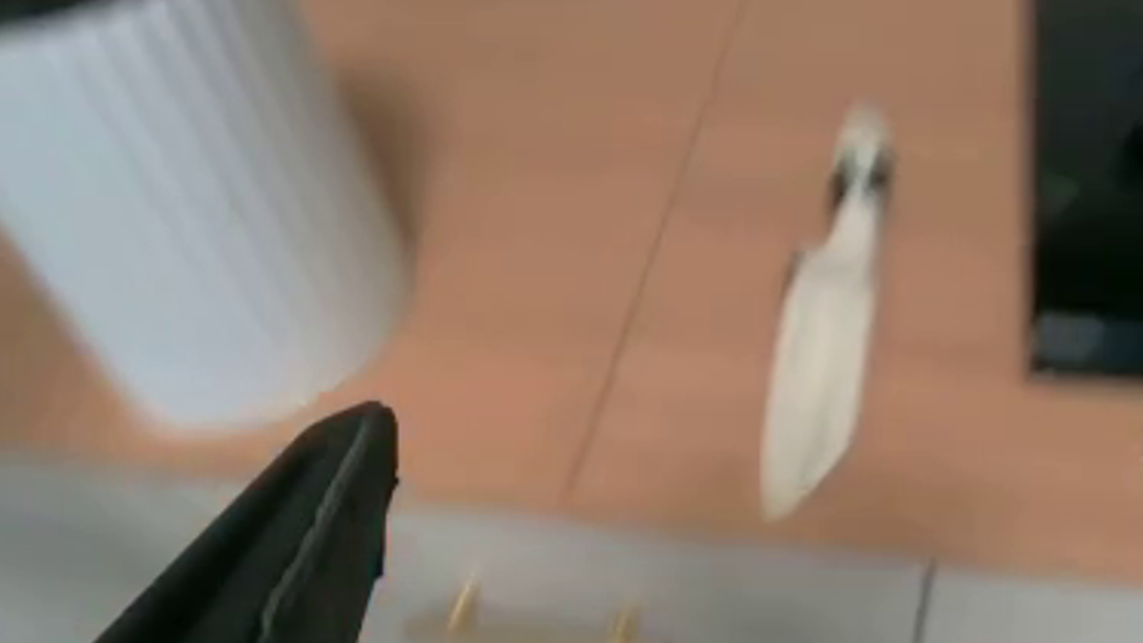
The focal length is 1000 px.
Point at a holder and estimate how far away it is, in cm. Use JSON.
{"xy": [145, 151], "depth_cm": 38.0}
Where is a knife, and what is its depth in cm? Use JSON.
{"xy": [825, 316], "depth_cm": 50.2}
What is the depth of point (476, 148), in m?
0.630
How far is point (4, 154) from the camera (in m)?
0.368
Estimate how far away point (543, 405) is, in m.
0.499
